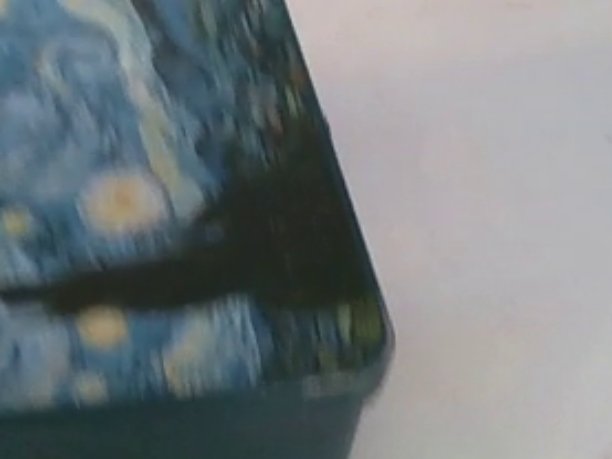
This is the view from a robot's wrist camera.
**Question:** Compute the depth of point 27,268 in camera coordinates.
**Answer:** Approx. 21.1 cm.

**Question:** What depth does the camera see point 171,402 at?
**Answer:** Approx. 19.7 cm.

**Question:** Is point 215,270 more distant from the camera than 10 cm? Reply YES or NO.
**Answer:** YES.

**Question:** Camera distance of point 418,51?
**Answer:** Approx. 39.7 cm.

